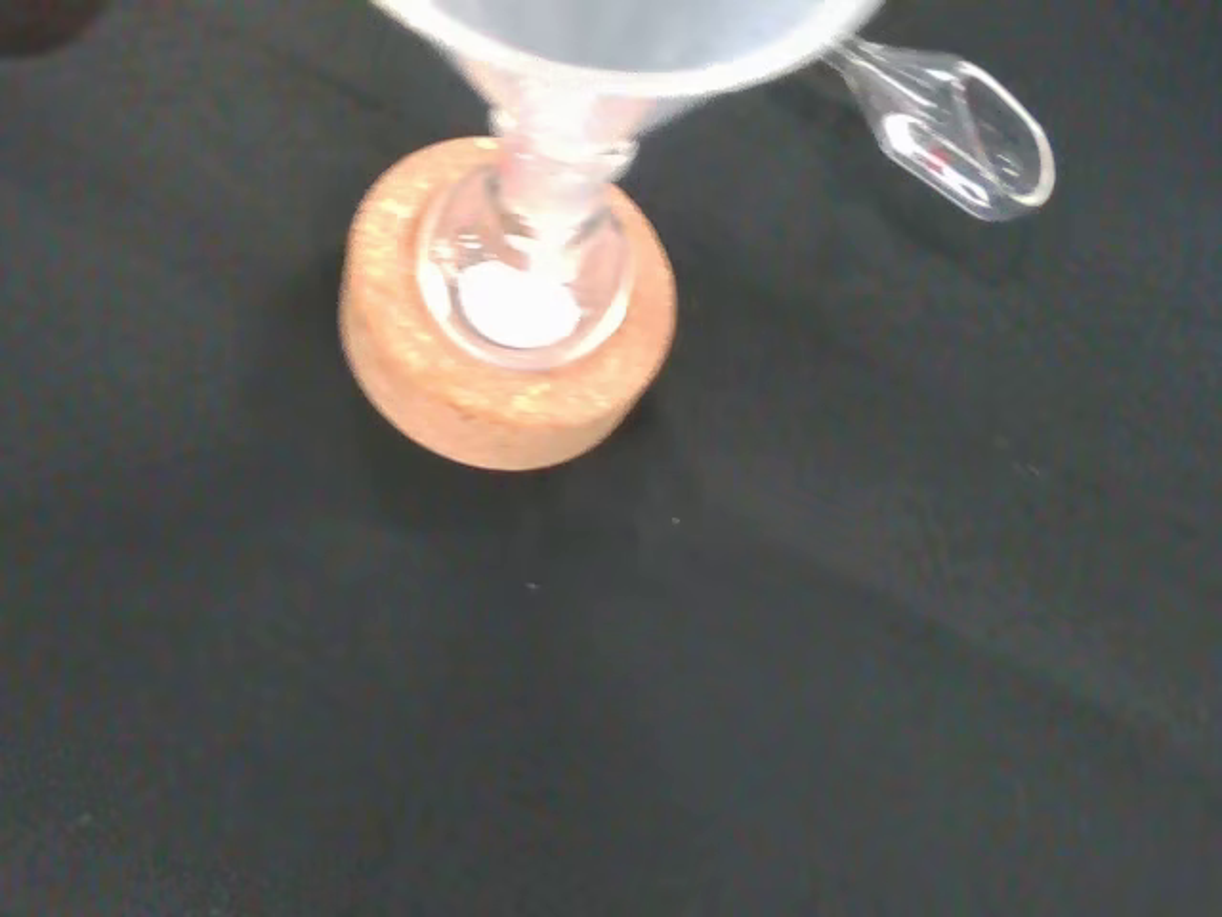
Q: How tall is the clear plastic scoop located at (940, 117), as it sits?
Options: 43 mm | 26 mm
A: 26 mm
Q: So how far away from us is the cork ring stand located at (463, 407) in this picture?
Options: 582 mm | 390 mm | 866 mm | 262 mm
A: 262 mm
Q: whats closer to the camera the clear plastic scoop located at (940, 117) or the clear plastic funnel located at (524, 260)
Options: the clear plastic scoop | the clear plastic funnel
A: the clear plastic funnel
